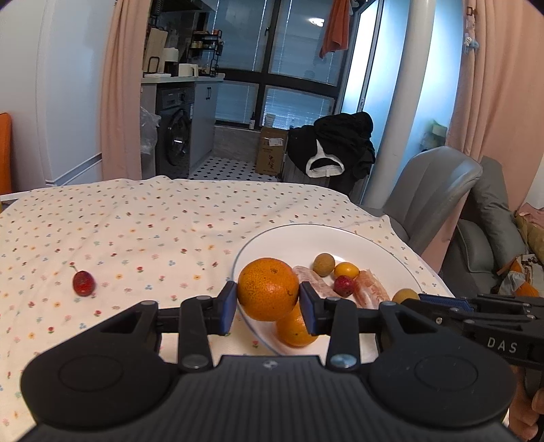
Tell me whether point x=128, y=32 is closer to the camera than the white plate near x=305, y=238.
no
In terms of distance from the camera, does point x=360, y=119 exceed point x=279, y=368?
yes
